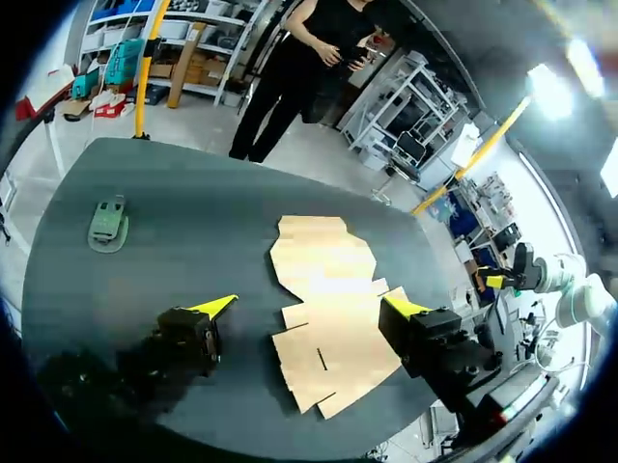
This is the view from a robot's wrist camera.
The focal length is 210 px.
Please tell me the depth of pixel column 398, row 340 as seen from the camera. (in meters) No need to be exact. Depth: 0.08 meters.
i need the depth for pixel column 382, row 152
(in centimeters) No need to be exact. Pixel column 382, row 152 sits about 295 centimeters away.
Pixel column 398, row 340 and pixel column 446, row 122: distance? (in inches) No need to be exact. 167 inches
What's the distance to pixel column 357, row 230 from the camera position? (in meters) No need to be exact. Around 0.54 meters.
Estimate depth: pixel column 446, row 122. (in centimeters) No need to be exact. Roughly 284 centimeters from the viewpoint.
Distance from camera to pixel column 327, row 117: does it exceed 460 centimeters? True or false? False.
